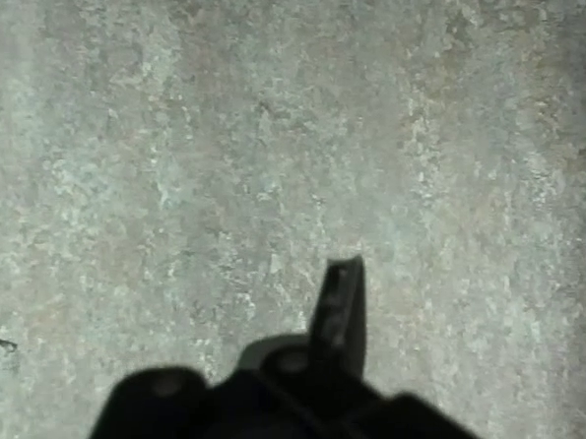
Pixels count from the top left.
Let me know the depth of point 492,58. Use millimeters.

about 818 millimeters

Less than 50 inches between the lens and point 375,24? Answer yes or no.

yes

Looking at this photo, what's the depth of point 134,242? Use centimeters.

about 98.6 centimeters

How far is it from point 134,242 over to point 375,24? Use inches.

about 16.5 inches

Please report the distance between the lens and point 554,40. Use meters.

about 0.795 meters

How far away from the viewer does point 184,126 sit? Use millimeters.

about 940 millimeters

